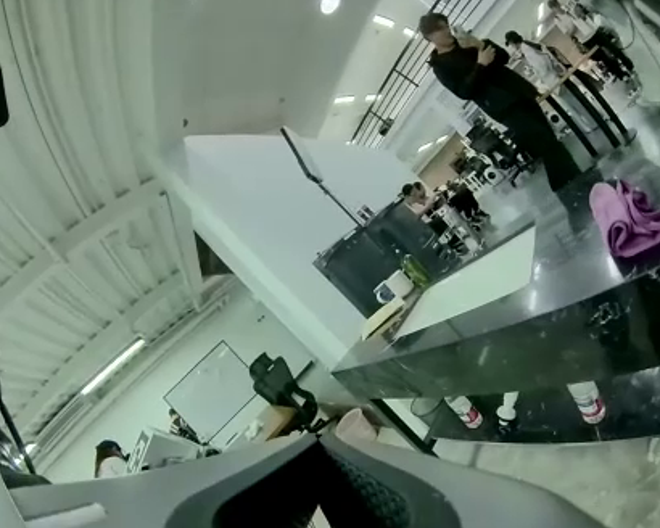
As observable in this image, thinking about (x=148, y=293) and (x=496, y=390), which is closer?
(x=496, y=390)

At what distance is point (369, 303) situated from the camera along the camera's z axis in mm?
1718

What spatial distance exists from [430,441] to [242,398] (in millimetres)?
2885

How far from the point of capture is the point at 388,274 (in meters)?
1.84

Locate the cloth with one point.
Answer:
(636, 216)

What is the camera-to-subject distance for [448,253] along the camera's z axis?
7.760 feet

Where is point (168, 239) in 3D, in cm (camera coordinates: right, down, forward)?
(-179.4, -34.5, 247.1)

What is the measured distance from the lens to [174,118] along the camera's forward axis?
141.6cm

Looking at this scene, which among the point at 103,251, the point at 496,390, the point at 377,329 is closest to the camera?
the point at 496,390

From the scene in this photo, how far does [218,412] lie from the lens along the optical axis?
2.70 metres

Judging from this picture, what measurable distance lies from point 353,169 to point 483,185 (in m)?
3.25

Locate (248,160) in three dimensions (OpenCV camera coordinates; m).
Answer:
(-0.941, -1.258, 2.814)

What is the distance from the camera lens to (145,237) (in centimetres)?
221.4

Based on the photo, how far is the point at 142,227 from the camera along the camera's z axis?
82.32 inches

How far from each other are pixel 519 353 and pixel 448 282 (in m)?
0.45

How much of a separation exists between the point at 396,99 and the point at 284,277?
587.1 cm

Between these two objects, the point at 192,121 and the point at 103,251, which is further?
the point at 192,121

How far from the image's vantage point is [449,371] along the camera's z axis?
42.0 cm
